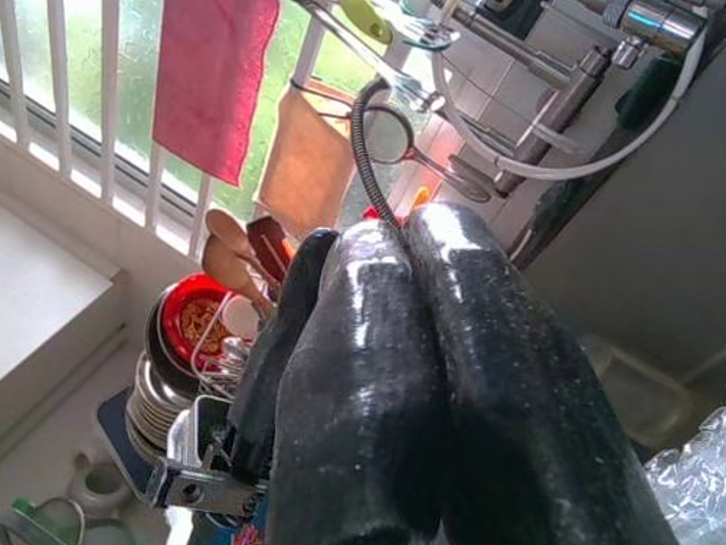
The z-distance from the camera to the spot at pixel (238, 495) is 168 millimetres.
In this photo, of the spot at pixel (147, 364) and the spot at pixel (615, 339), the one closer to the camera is the spot at pixel (615, 339).
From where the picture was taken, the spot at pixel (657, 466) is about 150 millimetres away.
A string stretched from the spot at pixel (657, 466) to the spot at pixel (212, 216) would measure 753 millimetres.
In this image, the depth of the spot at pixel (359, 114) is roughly 562 millimetres.
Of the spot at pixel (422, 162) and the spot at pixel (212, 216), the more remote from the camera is the spot at pixel (212, 216).
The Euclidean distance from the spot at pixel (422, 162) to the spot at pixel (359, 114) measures 150 millimetres.
